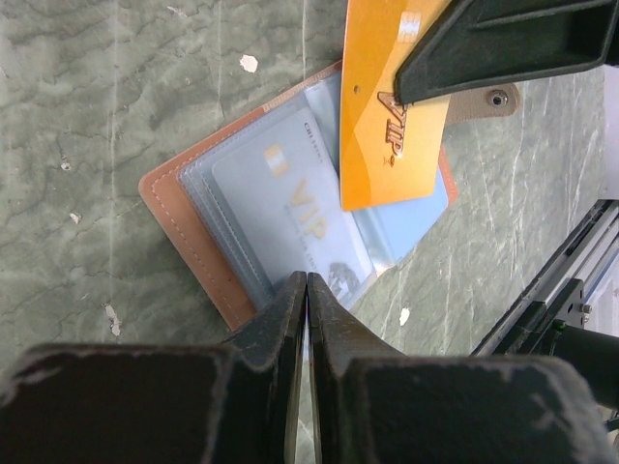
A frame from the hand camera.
I need the actual distance from point (495, 335) to point (64, 309), not the on-screen one. Answer: 0.314 m.
So how far is point (84, 323) from point (296, 262)? Answer: 0.075 m.
What's the camera depth reading for point (296, 262)? Answer: 0.151 m.
Would you say point (84, 323) or point (495, 335) is farther from the camera? Answer: Point (495, 335).
Estimate how far from the lens point (553, 193) is. Answer: 0.365 m.
